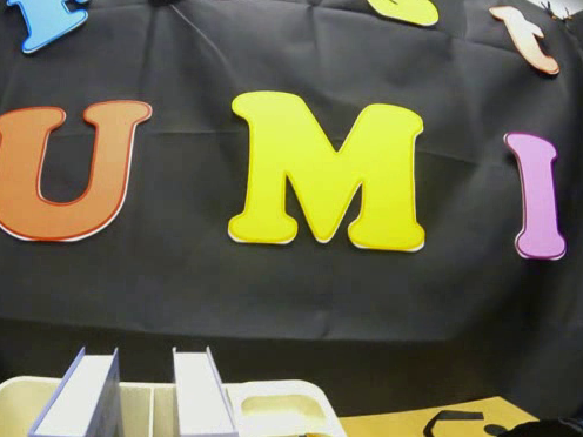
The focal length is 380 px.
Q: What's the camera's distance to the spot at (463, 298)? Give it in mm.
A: 639
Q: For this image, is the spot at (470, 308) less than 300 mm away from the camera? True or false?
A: False
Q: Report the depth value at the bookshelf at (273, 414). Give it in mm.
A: 316
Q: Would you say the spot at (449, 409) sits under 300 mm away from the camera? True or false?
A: False
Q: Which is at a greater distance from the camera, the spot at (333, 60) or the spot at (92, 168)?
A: spot at (333, 60)
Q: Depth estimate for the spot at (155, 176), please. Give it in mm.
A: 573
